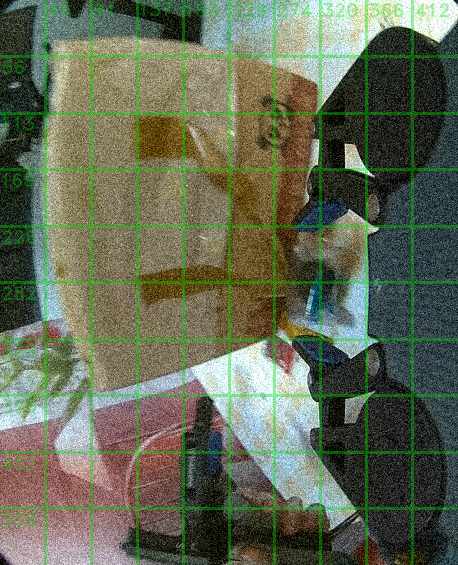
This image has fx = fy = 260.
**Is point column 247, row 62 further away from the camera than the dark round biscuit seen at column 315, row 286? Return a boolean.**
False

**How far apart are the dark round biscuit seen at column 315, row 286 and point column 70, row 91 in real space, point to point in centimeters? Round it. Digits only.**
23

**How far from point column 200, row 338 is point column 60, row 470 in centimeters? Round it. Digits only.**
55

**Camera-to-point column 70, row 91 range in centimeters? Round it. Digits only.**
10

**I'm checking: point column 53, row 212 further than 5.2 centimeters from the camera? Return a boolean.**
True

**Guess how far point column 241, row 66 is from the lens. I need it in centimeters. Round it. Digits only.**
14

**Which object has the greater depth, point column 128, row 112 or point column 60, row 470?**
point column 60, row 470

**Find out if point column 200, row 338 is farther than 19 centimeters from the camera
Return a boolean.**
True

